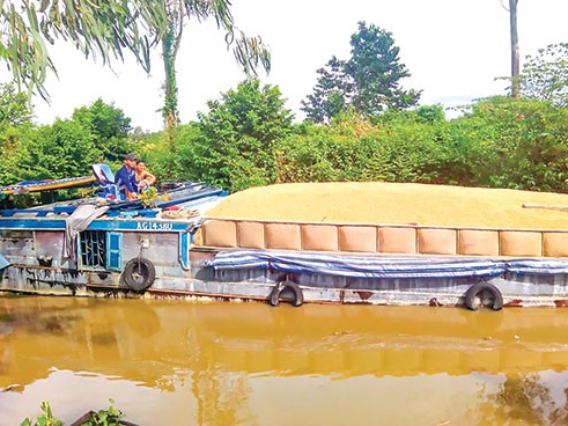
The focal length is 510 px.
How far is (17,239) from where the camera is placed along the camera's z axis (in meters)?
10.4

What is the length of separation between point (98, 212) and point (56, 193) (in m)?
4.04

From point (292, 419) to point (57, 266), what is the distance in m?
6.62

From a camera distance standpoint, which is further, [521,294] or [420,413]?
[521,294]

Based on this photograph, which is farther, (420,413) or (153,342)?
(153,342)

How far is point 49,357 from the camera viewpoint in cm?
756

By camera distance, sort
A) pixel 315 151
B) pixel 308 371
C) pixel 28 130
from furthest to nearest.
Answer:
pixel 28 130, pixel 315 151, pixel 308 371

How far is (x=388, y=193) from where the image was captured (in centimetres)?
1017

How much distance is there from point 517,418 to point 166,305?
6.29m

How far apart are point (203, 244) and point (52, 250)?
307 centimetres

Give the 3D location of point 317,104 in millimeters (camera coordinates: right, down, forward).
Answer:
(2535, -8143, 38580)

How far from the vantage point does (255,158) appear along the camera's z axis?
52.8ft

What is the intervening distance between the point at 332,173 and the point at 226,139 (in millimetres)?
3659

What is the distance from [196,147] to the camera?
657 inches

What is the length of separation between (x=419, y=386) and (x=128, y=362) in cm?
395

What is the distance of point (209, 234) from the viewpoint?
372 inches

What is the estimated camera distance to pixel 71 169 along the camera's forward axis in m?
17.3

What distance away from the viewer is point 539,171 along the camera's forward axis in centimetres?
1232

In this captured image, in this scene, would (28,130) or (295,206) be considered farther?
(28,130)

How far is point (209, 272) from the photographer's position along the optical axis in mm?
9440

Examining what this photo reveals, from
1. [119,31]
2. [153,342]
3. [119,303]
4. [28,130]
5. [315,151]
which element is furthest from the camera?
[28,130]

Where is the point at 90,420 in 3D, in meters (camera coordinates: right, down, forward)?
(-1.82, 1.96, 4.93)

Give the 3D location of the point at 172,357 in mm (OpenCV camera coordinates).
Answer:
(-1570, 2042, 7362)
